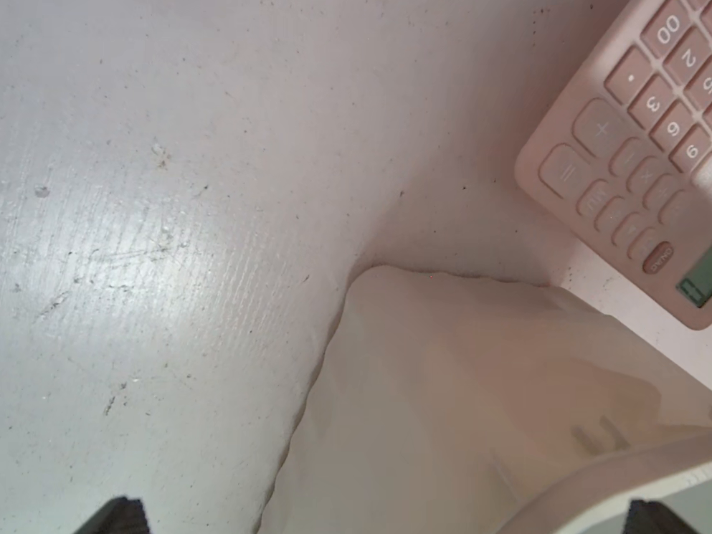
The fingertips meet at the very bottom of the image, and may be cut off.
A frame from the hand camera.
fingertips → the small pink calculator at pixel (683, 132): 0.207 m.
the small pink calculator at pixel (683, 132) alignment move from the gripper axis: Right 0.125 m, up 0.036 m.
